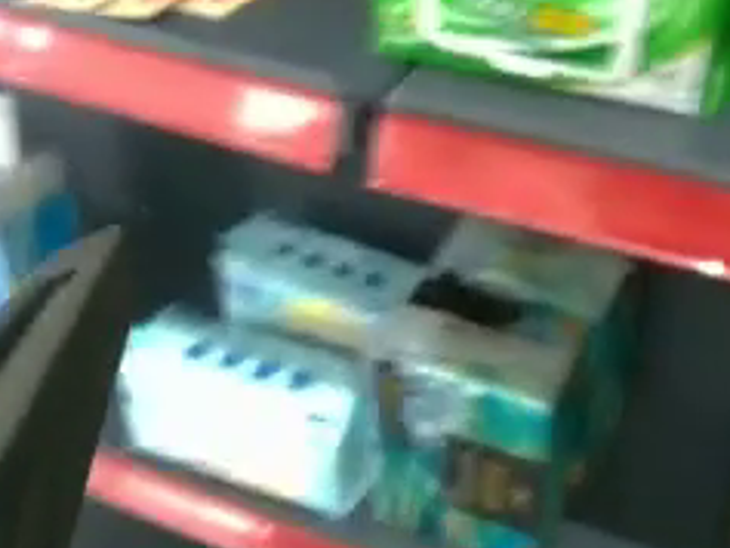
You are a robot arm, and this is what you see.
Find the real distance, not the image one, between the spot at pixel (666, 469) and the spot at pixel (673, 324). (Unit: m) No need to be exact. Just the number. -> 0.12
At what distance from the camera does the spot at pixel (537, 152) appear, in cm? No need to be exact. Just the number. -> 48
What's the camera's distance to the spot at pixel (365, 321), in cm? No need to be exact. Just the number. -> 80
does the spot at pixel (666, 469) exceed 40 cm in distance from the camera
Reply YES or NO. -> YES
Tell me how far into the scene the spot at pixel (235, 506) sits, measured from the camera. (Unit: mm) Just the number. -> 768
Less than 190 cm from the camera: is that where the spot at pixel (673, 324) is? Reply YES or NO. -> YES
